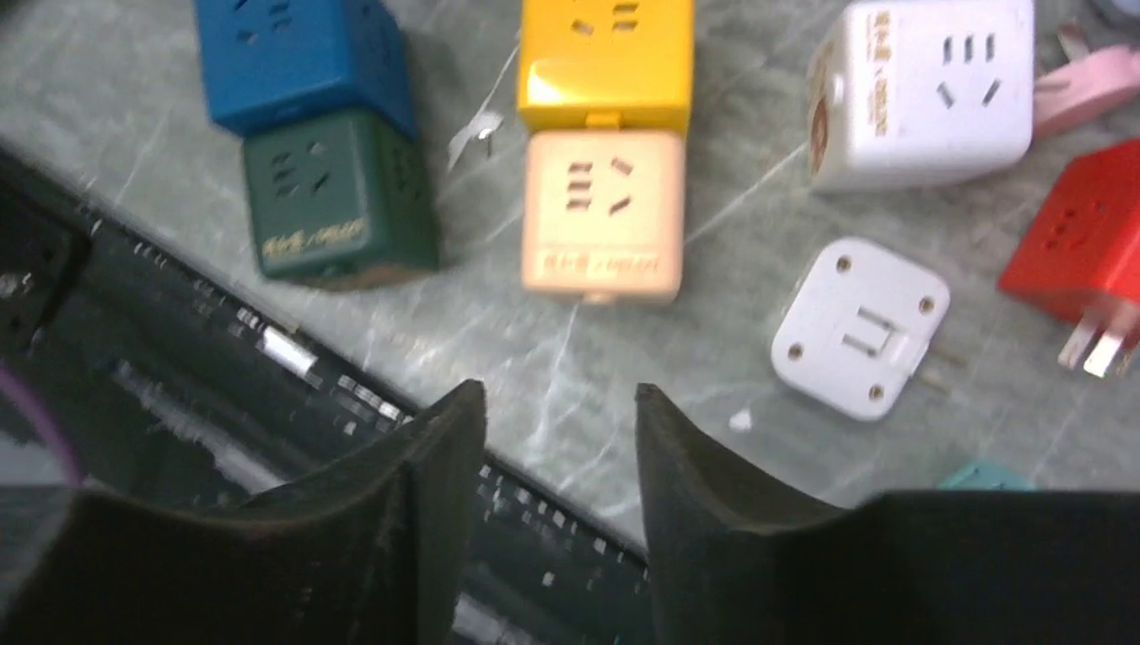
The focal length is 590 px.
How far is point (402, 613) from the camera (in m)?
0.083
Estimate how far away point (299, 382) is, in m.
0.283
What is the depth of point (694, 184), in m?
0.254
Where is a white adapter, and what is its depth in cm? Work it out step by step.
Pixel: (865, 316)
Edge pixels: (821, 400), (896, 256)
Size in the image = √((896 - 821)² + (400 - 256)²) = 162 px
Real size ≈ 6.5 cm
Distance = focal length × real size / size in the image = 590 × 6.5 / 162 = 23.7 cm
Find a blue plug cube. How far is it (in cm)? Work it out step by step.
Pixel: (303, 59)
Edge pixels: (203, 69), (406, 69)
Size in the image = 406 - 203 = 203 px
Real size ≈ 7.7 cm
Distance = focal length × real size / size in the image = 590 × 7.7 / 203 = 22.4 cm
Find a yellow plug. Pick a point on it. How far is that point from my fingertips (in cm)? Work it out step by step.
Where the fingertips would meet: pixel (557, 393), depth ≈ 14.9 cm
Yellow plug: pixel (606, 47), depth ≈ 19.3 cm
Ahead = object depth - fingertip depth = 19.3 - 14.9 = 4.4 cm
Right of the fingertips ≈ 1.4 cm
Down from the fingertips ≈ -10.9 cm
Distance = √(ahead² + right² + down²) = √(4.4² + 1.4² + (-10.9)²) = 11.8 cm
